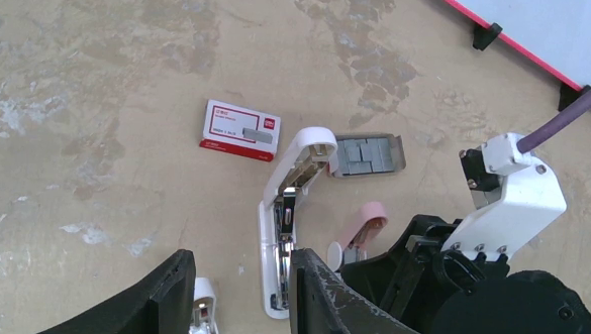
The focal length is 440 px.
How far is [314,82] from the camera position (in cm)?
44.6

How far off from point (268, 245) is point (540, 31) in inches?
15.97

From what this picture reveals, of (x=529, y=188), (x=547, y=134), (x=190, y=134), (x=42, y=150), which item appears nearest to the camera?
(x=547, y=134)

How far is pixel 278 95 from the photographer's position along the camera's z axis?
427 millimetres

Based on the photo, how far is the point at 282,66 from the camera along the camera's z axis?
436 mm

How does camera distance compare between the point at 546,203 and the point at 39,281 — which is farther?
the point at 39,281

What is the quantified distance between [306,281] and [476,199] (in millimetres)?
184

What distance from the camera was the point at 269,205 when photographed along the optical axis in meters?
0.366

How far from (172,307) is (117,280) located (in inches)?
10.26

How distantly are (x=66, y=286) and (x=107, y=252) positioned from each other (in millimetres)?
38

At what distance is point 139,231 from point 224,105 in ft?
0.431

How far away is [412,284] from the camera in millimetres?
265

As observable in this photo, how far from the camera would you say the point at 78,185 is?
338 mm

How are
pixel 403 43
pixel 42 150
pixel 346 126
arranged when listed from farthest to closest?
pixel 403 43 > pixel 346 126 > pixel 42 150

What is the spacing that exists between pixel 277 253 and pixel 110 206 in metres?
0.143

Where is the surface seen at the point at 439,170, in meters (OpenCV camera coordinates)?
(0.156, 0.004, 0.481)

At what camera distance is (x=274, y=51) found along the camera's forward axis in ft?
1.432

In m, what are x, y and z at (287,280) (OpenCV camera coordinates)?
(-0.008, 0.096, 0.364)

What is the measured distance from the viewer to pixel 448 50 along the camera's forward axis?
527 millimetres

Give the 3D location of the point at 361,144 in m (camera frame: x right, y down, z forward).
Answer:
(0.064, -0.022, 0.439)

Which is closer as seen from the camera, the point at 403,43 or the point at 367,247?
the point at 367,247

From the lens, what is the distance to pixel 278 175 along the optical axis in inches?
13.47

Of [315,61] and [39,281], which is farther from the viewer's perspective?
[315,61]
